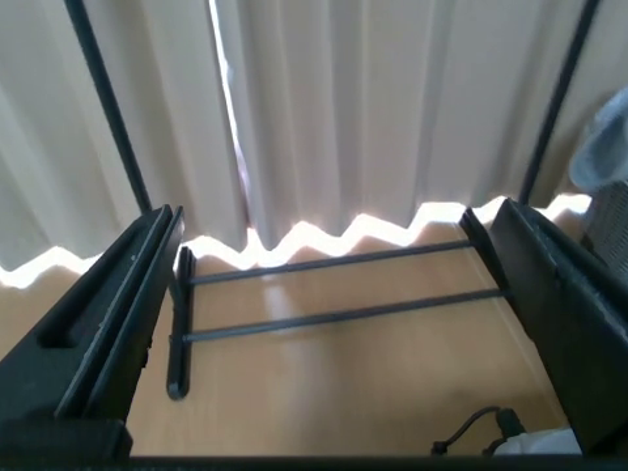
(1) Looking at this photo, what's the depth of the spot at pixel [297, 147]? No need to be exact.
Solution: 938 mm
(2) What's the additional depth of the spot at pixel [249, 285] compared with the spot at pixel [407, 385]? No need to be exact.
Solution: 202 mm
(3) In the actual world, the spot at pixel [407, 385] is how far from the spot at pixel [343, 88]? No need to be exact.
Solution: 590 mm
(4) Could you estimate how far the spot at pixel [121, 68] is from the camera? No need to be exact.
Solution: 758 mm
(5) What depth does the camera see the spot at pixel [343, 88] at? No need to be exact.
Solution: 836 mm
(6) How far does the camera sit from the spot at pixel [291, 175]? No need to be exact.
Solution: 986 mm
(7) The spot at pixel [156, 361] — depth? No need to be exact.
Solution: 877 mm
